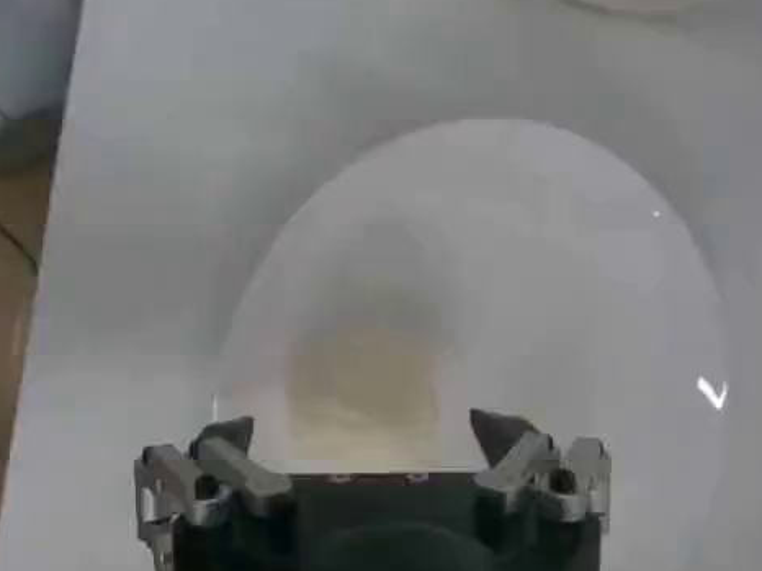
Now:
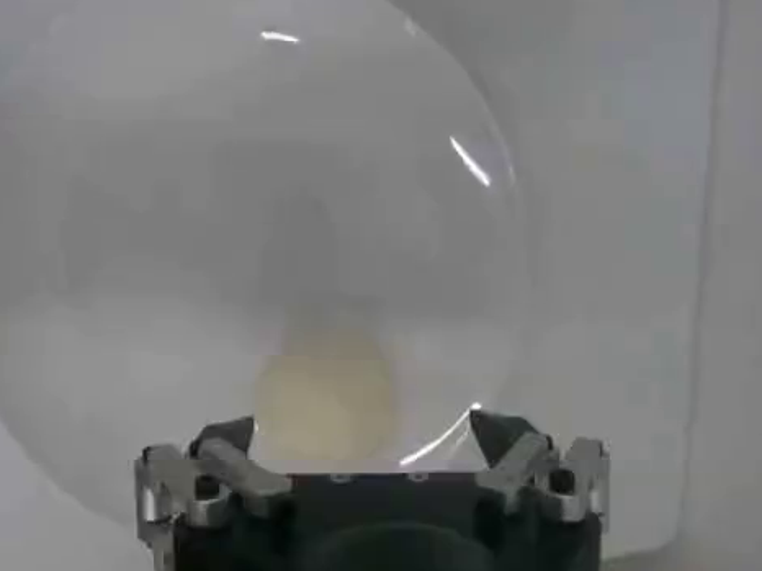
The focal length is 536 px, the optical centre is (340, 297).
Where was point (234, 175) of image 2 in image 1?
[463, 316]
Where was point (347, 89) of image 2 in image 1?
[578, 242]
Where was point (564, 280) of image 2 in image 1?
[748, 439]
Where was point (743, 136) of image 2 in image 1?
out of view
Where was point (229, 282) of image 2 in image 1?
[443, 419]
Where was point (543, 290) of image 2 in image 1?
[726, 447]
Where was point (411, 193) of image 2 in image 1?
[619, 345]
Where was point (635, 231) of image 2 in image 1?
out of view
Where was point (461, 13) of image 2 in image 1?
[682, 170]
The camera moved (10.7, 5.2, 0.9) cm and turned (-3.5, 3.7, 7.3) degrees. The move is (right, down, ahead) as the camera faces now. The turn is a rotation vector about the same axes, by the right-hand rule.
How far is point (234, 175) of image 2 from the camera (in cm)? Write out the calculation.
Match in image 1: (463, 316)
Lens distortion: small
With the camera's turn undone = (463, 316) rotated by (3.5, -3.7, -7.3) degrees = (427, 270)
Parallax in x = 427 - 234 = 193 px
Pixels from centre = 427 - 340 = 87 px
Depth = (focal length * move right - pixels from centre * move ahead) / parallax = (536 * 10.7 - 87 * 0.9) / 193 = (5735.2 - 78.3) / 193 = 5656.9 / 193 = 29.3 cm
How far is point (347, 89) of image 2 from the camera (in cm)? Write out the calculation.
Match in image 1: (578, 242)
Lens distortion: small
With the camera's turn undone = (578, 242) rotated by (3.5, -3.7, -7.3) degrees = (529, 183)
Parallax in x = 529 - 347 = 182 px
Pixels from centre = 529 - 340 = 189 px
Depth = (focal length * move right - pixels from centre * move ahead) / parallax = (536 * 10.7 - 189 * 0.9) / 182 = (5735.2 - 170.1) / 182 = 5565.1 / 182 = 30.6 cm
